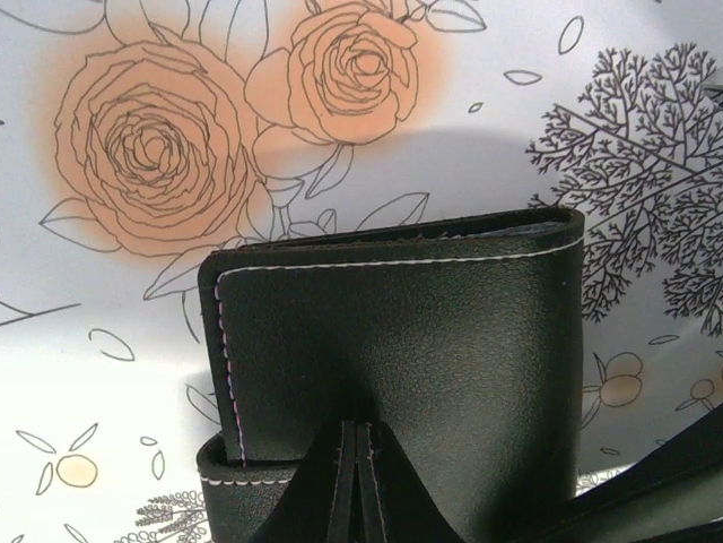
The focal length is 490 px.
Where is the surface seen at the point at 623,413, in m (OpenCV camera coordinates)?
(0.067, 0.036, 0.126)

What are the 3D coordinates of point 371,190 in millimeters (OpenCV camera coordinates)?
(2, -17, 102)

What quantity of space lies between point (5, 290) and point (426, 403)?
0.297ft

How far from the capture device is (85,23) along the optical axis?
8.8 centimetres

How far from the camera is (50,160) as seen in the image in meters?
0.093

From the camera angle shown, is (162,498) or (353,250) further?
(162,498)

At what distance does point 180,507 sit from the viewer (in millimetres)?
118

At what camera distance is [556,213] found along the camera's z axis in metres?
0.106

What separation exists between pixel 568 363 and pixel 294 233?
0.212ft

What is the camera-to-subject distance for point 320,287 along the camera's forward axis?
0.090 m

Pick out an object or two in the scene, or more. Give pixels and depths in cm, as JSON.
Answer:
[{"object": "black card holder", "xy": [410, 328], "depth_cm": 9.5}]

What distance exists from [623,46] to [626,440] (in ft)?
0.313

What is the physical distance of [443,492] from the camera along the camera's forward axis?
0.108m

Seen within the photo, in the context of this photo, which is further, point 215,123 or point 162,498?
point 162,498

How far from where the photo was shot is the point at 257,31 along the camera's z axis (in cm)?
9.1

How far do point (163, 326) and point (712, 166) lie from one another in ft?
0.414

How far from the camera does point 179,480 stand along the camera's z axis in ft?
0.381
